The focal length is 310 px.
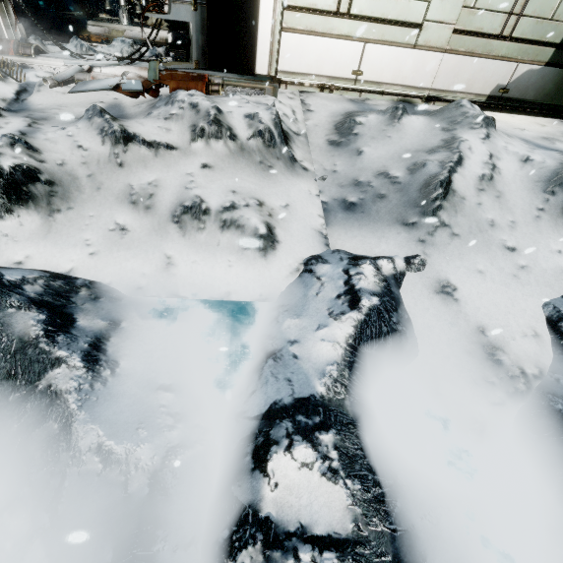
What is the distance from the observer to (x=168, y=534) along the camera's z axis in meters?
2.03

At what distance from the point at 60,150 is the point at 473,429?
5398mm

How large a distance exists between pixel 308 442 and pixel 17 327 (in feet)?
8.03

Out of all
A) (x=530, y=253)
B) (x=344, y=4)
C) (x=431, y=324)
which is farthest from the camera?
(x=344, y=4)

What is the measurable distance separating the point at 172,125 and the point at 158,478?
4222 millimetres

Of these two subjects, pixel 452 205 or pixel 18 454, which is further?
pixel 452 205

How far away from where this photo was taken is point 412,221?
14.4 feet

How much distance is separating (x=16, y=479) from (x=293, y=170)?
4639 millimetres

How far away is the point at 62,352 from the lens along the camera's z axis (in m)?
2.52

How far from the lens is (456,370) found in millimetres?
3235

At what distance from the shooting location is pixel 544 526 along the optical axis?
249 centimetres

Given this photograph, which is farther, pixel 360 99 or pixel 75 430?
pixel 360 99

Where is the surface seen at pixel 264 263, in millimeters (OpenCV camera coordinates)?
(-214, -226, 3744)

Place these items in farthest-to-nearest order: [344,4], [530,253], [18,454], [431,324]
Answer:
[344,4] → [530,253] → [431,324] → [18,454]

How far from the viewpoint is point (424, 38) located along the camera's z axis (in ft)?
21.8

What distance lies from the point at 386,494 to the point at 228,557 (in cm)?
110

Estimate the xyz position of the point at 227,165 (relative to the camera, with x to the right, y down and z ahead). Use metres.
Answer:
(-0.77, -1.66, 4.40)

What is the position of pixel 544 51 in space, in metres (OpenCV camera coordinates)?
(5.83, -5.13, 7.02)

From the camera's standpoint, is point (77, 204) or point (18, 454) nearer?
point (18, 454)

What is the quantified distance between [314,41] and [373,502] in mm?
7855

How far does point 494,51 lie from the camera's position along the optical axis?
693 cm

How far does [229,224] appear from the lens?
3.80 m

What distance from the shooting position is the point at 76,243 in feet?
11.4
